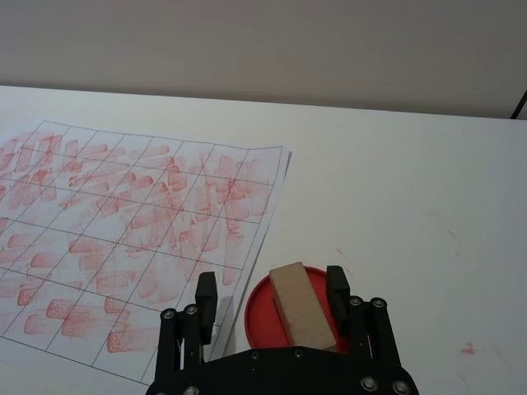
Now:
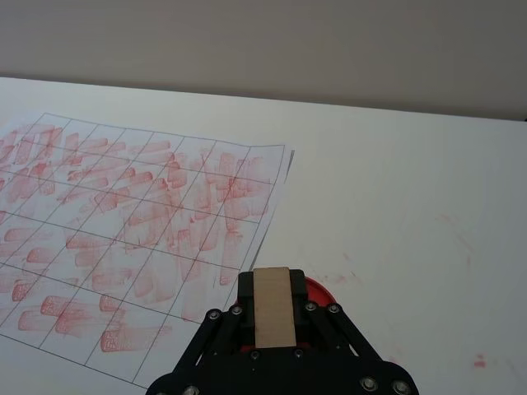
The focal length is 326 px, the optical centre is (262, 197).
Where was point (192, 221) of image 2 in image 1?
[193, 223]
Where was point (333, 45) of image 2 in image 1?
[326, 49]
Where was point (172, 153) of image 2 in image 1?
[171, 157]
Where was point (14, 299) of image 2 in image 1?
[19, 304]
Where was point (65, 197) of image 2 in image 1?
[67, 203]
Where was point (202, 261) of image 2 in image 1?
[205, 261]
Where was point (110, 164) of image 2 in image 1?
[111, 169]
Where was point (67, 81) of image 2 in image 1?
[65, 89]
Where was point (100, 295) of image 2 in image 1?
[105, 298]
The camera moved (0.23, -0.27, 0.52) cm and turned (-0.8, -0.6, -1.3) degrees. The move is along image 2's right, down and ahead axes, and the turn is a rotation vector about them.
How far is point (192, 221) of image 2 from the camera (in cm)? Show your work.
In image 1: (193, 223)
Lens distortion: small
Without the rotation = (193, 223) rotated by (0.8, 0.6, 1.3) degrees = (196, 217)
Shift in x = 196 − 192 = 4 px, too small to triangulate
Depth by eye ≈ 23.9 cm
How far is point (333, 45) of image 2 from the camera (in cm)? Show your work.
In image 1: (326, 49)
Lens distortion: small
Without the rotation = (326, 49) rotated by (0.8, 0.6, 1.3) degrees = (333, 45)
Shift in x = 333 − 333 = 0 px, too small to triangulate
Depth by eye ≈ 27.2 cm
